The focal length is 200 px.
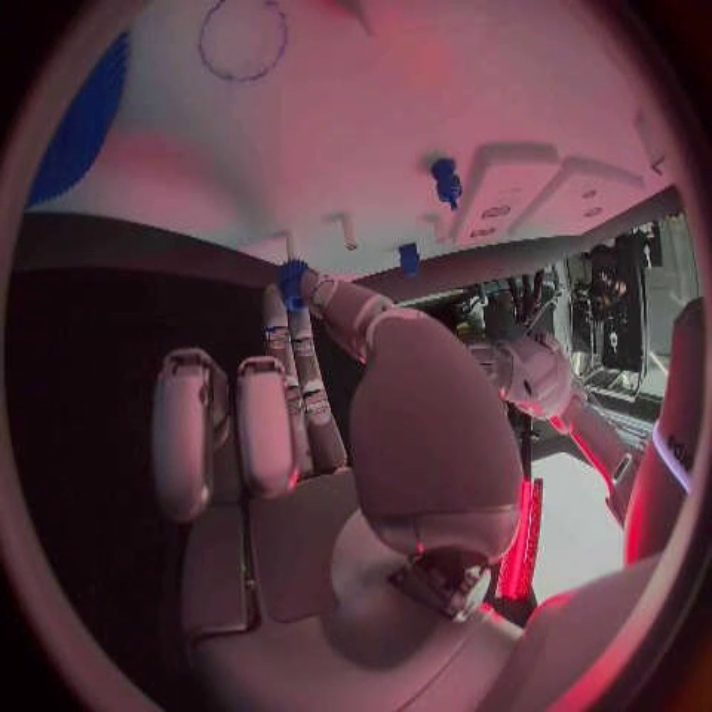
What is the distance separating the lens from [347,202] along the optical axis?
0.110m

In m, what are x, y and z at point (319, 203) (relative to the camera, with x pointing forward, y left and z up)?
(0.104, 0.018, 0.072)

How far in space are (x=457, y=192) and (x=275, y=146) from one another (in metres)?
0.093

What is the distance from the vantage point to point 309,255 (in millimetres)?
169

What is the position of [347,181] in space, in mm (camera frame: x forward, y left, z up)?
(92, 1, 74)

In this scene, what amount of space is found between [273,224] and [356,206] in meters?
0.054

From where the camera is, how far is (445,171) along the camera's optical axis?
84 mm

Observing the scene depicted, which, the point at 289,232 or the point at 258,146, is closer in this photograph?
the point at 258,146

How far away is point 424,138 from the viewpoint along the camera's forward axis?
0.067m

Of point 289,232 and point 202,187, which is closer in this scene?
point 202,187

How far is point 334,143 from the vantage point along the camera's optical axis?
6.6 centimetres

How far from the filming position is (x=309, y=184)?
0.087 m

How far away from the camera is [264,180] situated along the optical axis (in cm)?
7.5

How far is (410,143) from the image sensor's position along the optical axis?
0.070 metres

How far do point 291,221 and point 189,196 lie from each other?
0.208ft

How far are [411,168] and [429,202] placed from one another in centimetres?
4.1

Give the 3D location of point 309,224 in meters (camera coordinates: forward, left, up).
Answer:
(0.123, 0.028, 0.071)

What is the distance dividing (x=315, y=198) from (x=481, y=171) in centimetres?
9.6

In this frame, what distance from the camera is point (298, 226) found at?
0.121 meters

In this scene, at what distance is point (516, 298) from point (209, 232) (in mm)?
855
